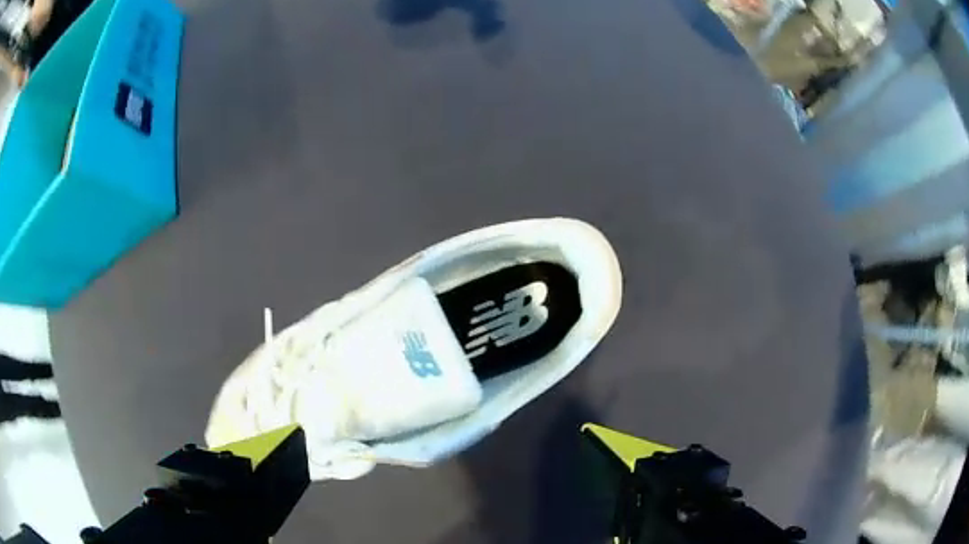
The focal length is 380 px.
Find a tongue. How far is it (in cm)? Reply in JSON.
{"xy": [398, 378], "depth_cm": 16.0}
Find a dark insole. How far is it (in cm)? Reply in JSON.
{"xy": [509, 315], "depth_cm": 21.7}
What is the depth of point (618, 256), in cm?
25.8
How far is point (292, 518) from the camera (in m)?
0.255
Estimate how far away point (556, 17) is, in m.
0.291
